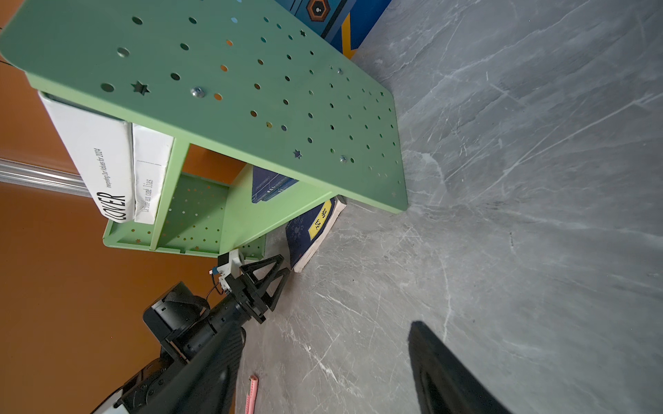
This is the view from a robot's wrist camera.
Fingertips to the yellow title label near 321,219: how far?
Answer: Approximately 37.3 cm.
